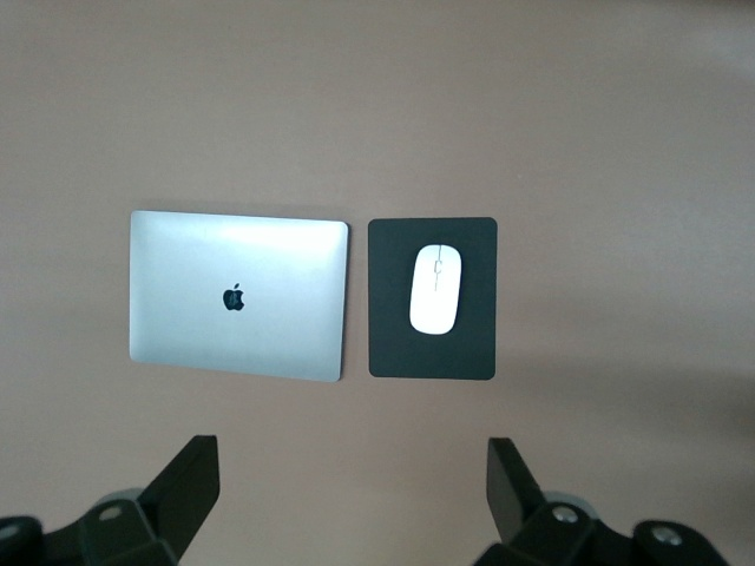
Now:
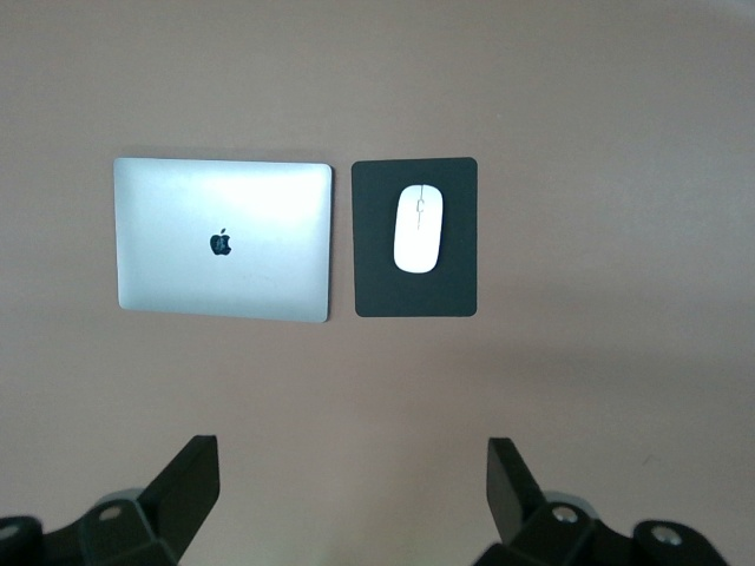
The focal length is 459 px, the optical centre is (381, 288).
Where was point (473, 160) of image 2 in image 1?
[493, 221]
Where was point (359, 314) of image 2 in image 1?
[372, 374]
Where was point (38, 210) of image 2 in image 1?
[55, 260]
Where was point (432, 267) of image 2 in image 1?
[449, 328]
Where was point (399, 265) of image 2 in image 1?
[415, 326]
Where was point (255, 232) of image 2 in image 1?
[269, 288]
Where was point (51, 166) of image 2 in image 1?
[70, 217]
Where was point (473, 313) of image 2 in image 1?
[491, 376]
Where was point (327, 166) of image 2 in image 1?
[343, 224]
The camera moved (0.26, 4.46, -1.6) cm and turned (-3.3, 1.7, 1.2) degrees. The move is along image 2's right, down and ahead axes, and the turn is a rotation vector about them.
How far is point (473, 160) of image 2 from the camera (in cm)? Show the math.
Match in image 1: (493, 221)
Lens distortion: small
With the camera's turn undone = (493, 221) rotated by (3.3, -1.7, -1.2) degrees = (478, 192)
Shift in y = 192 − 160 = 32 px
Pixels from centre = 192 − 288 = -96 px
Depth = (focal length × move down − pixels from centre × move ahead) ÷ shift = (459 × 4.46 − (-96) × (-1.6)) ÷ 32 = (2047.14 − 153.6) ÷ 32 = 1893.54 ÷ 32 = 59.2 cm
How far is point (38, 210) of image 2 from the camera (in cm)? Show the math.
Match in image 1: (55, 260)
Lens distortion: small
With the camera's turn undone = (55, 260) rotated by (3.3, -1.7, -1.2) degrees = (32, 240)
Shift in y = 240 − 210 = 30 px
Pixels from centre = 240 − 288 = -48 px
Depth = (focal length × move down − pixels from centre × move ahead) ÷ shift = (459 × 4.46 − (-48) × (-1.6)) ÷ 30 = (2047.14 − 76.8) ÷ 30 = 1970.34 ÷ 30 = 65.7 cm
